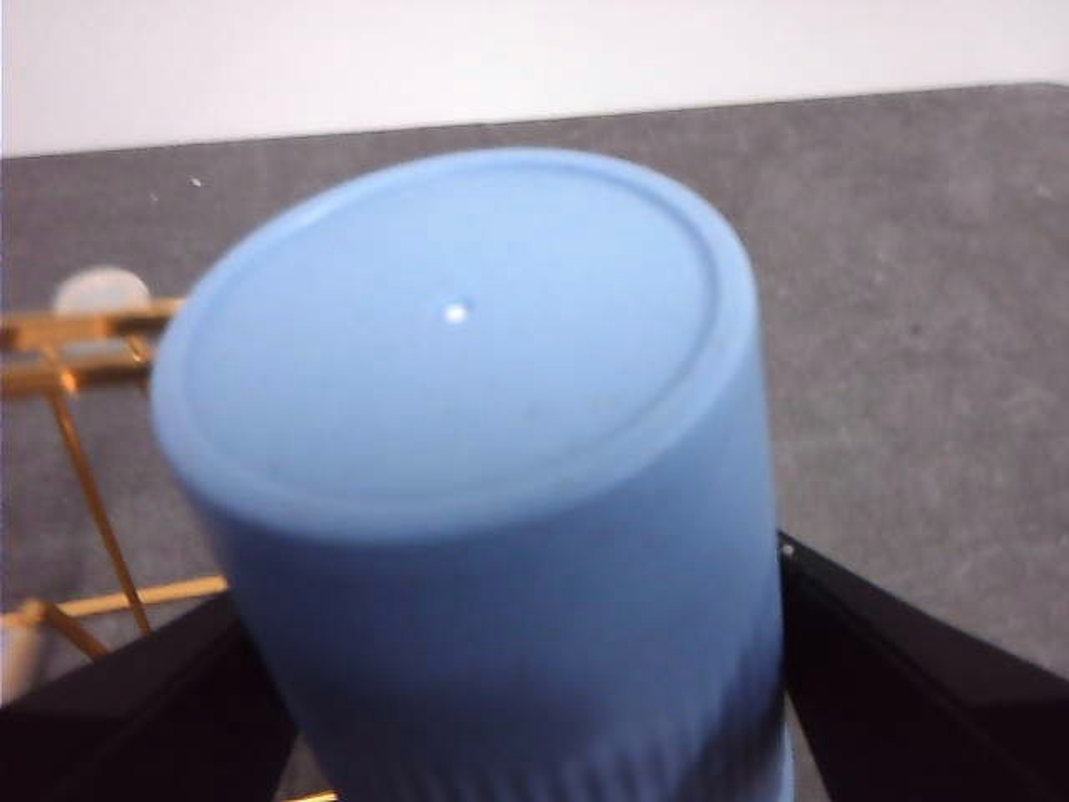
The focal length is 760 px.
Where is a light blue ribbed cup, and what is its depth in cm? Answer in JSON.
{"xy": [458, 401], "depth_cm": 6.9}
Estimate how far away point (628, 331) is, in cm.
7.2
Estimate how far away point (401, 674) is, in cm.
7.0
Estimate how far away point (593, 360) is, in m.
0.07
